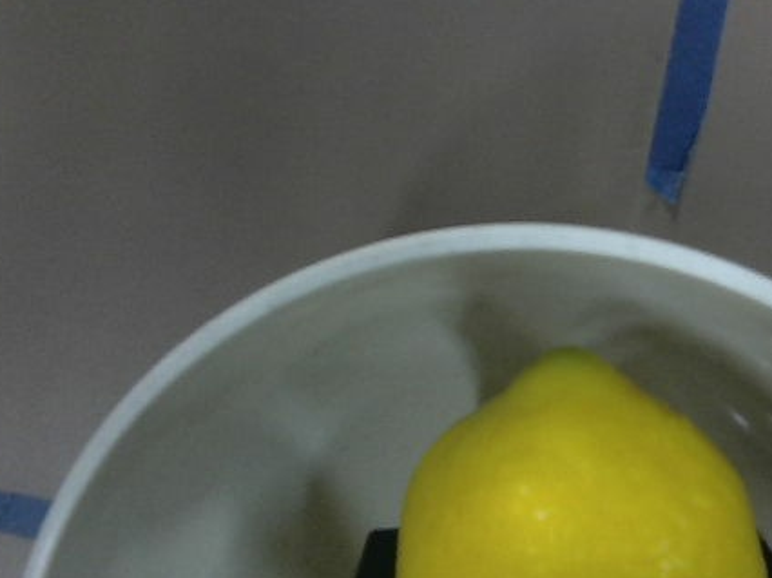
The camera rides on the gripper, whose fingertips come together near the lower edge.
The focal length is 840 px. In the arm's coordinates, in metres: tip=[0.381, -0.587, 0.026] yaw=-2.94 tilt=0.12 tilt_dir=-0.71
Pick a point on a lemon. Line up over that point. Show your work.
Lemon: at (580, 562)
Going straight down, the gripper lands at: (560, 571)
Error right in the image ~ 0.004 m
Error up in the image ~ 0.014 m
Image right, in the arm's axes = (cos(yaw), sin(yaw)) = (cos(-2.94), sin(-2.94)) = (-0.980, -0.200)
Image up, in the arm's axes = (-sin(yaw), cos(yaw)) = (0.200, -0.980)
Move = error right * image right + error up * image up = 0.004 * (-0.980, -0.200) + 0.014 * (0.200, -0.980) = (-0.001, -0.015) m
Target = tip + move = (0.381, -0.587) + (-0.001, -0.015) = (0.380, -0.602) m
Distance to move = sqrt((-0.001)**2 + (-0.015)**2) = 0.015 m
Lined up to begin with (within 0.02 m)? 0.015 < 0.02, so yes
